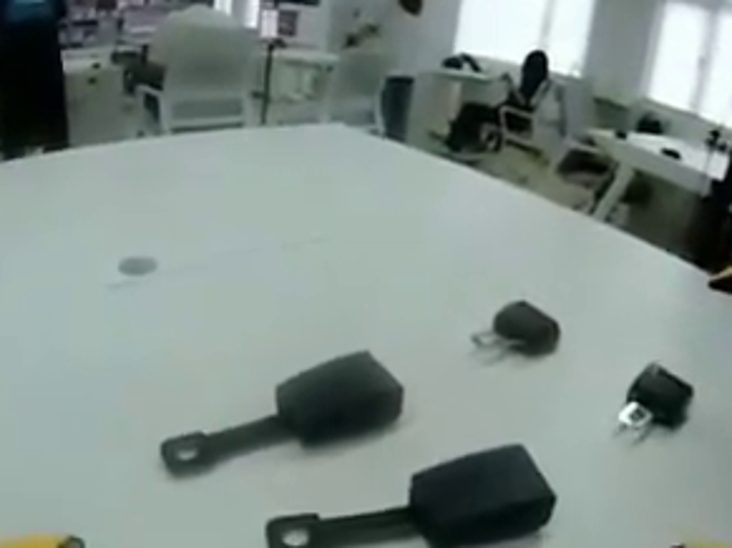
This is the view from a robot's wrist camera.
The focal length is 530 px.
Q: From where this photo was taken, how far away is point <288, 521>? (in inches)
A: 10.1 inches
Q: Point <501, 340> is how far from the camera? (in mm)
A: 453 millimetres
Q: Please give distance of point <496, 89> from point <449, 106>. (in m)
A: 0.401 metres
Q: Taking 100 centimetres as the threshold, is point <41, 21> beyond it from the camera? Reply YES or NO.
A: YES
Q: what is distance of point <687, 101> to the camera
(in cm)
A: 361.0 centimetres
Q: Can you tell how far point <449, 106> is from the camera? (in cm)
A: 381.2 centimetres
